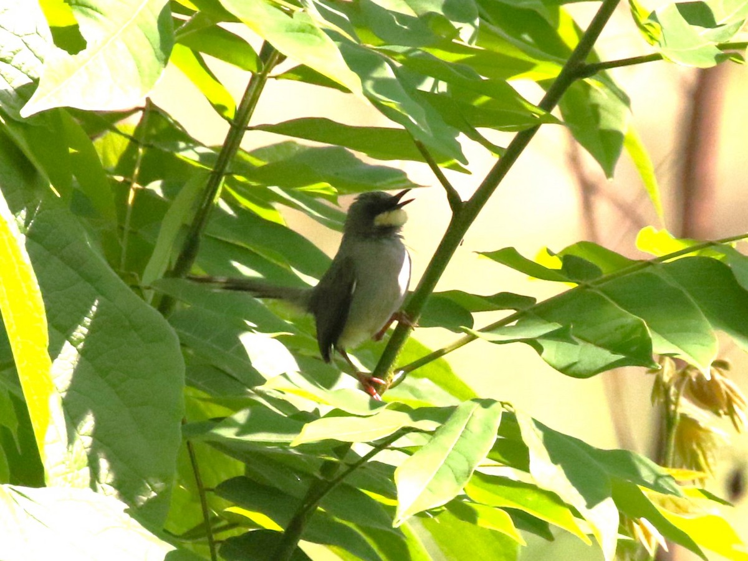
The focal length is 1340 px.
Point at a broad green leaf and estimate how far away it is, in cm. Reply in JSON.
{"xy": [359, 139], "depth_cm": 61.4}
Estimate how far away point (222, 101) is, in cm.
67.1
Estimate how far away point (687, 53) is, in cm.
54.3
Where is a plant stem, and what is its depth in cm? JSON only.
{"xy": [221, 168], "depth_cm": 63.8}
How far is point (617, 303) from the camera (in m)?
0.582
